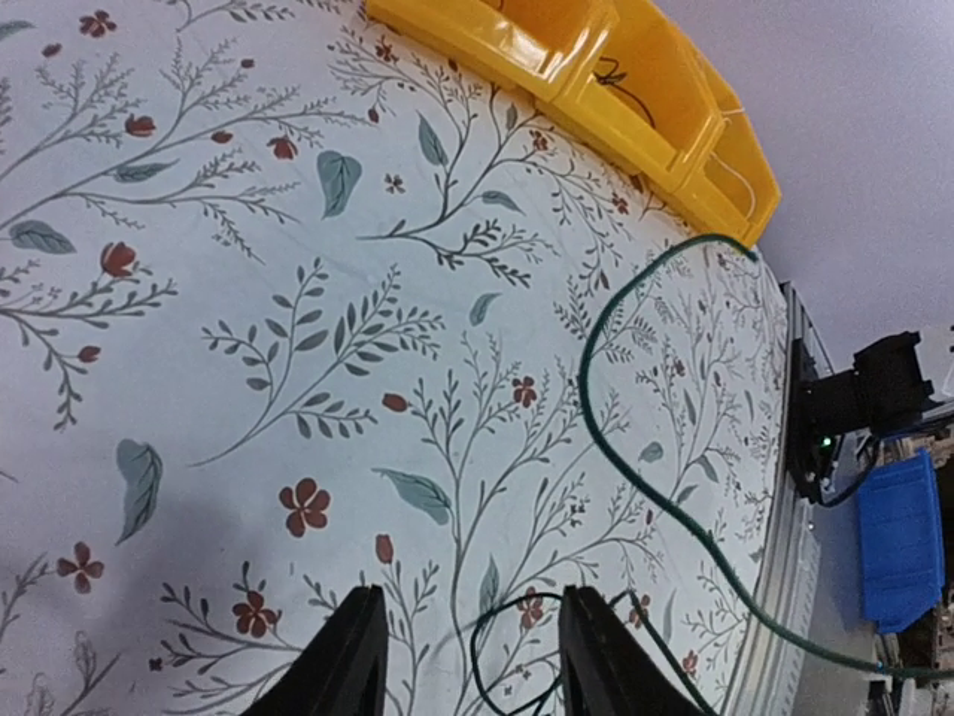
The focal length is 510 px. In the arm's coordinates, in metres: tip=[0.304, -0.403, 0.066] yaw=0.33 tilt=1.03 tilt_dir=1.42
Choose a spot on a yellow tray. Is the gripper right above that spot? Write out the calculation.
Yellow tray: pixel (677, 103)
Going straight down, the gripper lands at: (347, 589)
Error right in the picture ≈ 0.188 m
Error up in the picture ≈ 0.306 m
Picture right, in the arm's axes = (cos(yaw), sin(yaw)) = (cos(0.33), sin(0.33)) = (0.946, 0.324)
Picture up, in the arm's axes = (-sin(yaw), cos(yaw)) = (-0.324, 0.946)
Move = error right × picture right + error up × picture up = 0.188 × (0.946, 0.324) + 0.306 × (-0.324, 0.946) = (0.079, 0.350) m
Goal = tip + move = (0.304, -0.403) + (0.079, 0.350) = (0.383, -0.053) m
Distance to move = √(0.079² + 0.350²) = 0.359 m
Lined up (within 0.02 m)? 0.359 ≥ 0.02, so no
